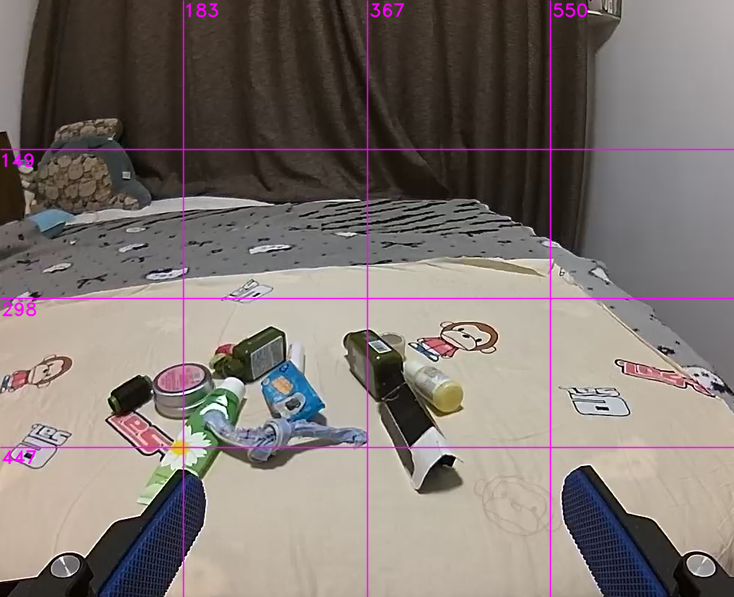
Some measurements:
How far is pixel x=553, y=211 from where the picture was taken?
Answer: 1.87 m, roughly.
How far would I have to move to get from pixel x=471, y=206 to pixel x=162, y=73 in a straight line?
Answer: About 1.38 m apart.
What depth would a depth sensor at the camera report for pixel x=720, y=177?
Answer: Somewhere near 1.07 m.
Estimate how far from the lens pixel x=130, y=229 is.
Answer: It's roughly 1.26 m from the lens.
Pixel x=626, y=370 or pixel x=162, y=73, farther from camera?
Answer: Pixel x=162, y=73 is deeper.
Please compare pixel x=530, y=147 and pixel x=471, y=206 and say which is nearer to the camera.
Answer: Pixel x=471, y=206 is in front.
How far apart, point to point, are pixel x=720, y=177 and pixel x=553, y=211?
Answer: 0.85 m or so.
